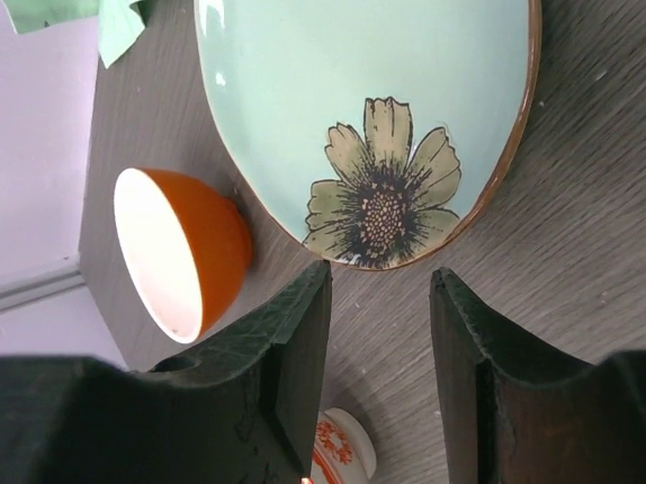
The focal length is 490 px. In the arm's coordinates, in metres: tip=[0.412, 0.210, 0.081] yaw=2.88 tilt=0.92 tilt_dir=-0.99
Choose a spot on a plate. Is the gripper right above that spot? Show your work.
Plate: at (369, 42)
Spot straight below the gripper: (497, 227)
Offset right in the image ≈ -0.059 m
Offset up in the image ≈ 0.071 m
Image right, in the arm's axes = (cos(yaw), sin(yaw)) = (cos(2.88), sin(2.88)) = (-0.966, 0.259)
Image up, in the arm's axes = (-sin(yaw), cos(yaw)) = (-0.259, -0.966)
Move = offset right × image right + offset up × image up = -0.059 × (-0.966, 0.259) + 0.071 × (-0.259, -0.966) = (0.039, -0.084) m
Goal = tip + move = (0.412, 0.210) + (0.039, -0.084) = (0.451, 0.126) m
Length of the move = √(0.039² + (-0.084)²) = 0.093 m
Lined up (within 0.02 m)? 0.093 ≥ 0.02, so no
